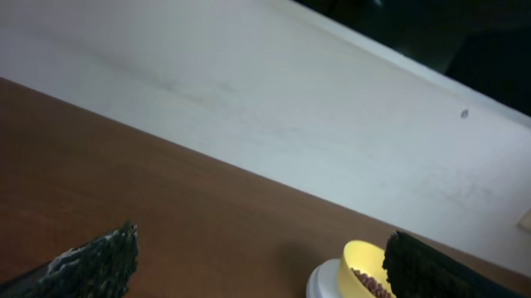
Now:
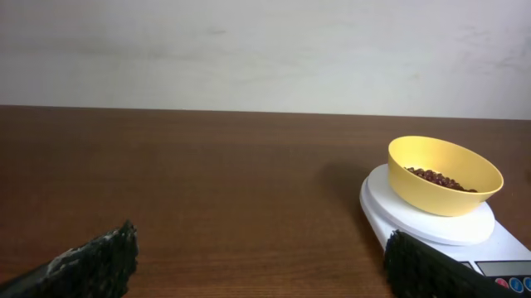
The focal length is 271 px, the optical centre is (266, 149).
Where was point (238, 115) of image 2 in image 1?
[220, 165]
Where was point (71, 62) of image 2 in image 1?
[85, 64]
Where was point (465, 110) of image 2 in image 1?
[414, 226]
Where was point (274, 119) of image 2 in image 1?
[251, 180]
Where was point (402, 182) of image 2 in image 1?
[347, 283]
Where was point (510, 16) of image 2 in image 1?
[463, 162]
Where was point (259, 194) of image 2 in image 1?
[217, 252]
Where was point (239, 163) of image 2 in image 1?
[207, 214]
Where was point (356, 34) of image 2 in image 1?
[344, 133]
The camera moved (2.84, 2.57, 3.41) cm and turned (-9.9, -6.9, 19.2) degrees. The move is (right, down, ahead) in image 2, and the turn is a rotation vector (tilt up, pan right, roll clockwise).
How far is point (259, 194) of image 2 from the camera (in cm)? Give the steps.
Same point in image 1: (217, 252)
Lens distortion: small
Without the rotation = (217, 252) rotated by (9.9, 6.9, -19.2) degrees = (278, 206)
Shift in x = 278 - 259 = 19 px
Pixels from centre = 278 - 266 = 12 px
Depth = (focal length * move right - pixels from centre * move ahead) / shift = (271 * 2.84 - 12 * 3.41) / 19 = (769.64 - 40.92) / 19 = 728.72 / 19 = 38.4 cm
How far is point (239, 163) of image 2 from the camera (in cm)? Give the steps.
Same point in image 1: (207, 214)
Lens distortion: small
Without the rotation = (207, 214) rotated by (9.9, 6.9, -19.2) degrees = (257, 176)
Shift in x = 257 - 239 = 18 px
Pixels from centre = 257 - 266 = -9 px
Depth = (focal length * move right - pixels from centre * move ahead) / shift = (271 * 2.84 - (-9) * 3.41) / 18 = (769.64 - (-30.69)) / 18 = 800.33 / 18 = 44.5 cm
